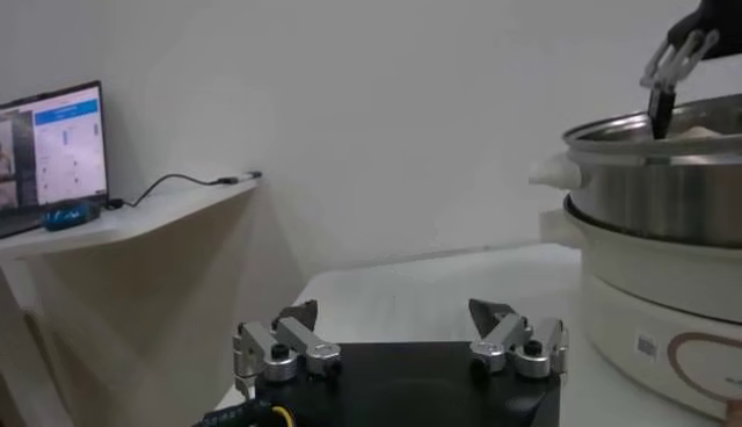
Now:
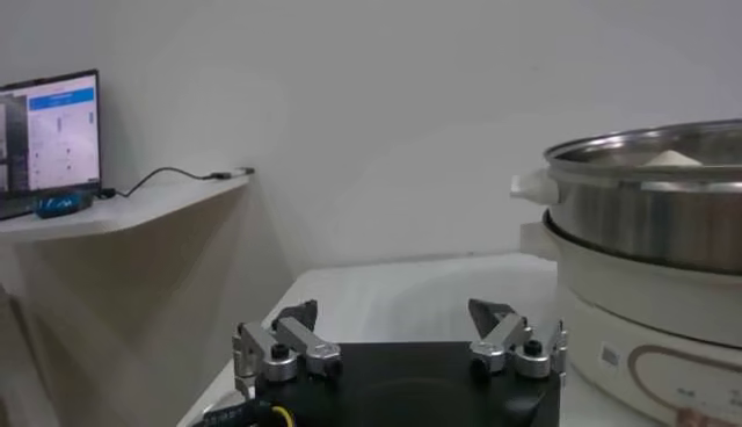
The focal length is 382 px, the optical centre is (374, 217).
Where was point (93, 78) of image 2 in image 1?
[96, 89]
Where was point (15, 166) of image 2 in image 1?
[24, 182]
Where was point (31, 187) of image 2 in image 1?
[40, 202]
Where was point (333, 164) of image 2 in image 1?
[340, 162]
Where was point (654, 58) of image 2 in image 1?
hidden
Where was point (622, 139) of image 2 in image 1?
[644, 118]
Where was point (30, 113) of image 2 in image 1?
[36, 128]
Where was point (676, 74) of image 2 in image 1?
hidden
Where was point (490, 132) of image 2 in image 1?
[500, 122]
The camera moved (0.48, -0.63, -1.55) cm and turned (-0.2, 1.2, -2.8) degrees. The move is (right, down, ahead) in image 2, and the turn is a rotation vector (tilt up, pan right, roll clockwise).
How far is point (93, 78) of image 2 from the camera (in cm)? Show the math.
In image 1: (96, 89)
Lens distortion: small
Corrected for the turn = (96, 89) rotated by (0.2, -1.2, 2.8) degrees = (90, 72)
Disparity in y = 72 - 78 = -6 px, too small to triangulate
Estimated depth: about 73.5 cm
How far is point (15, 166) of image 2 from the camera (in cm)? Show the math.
In image 1: (24, 182)
Lens distortion: small
Corrected for the turn = (24, 182) rotated by (0.2, -1.2, 2.8) degrees = (11, 162)
Disparity in x = 11 - 15 = -4 px, too small to triangulate
Estimated depth: about 75.7 cm
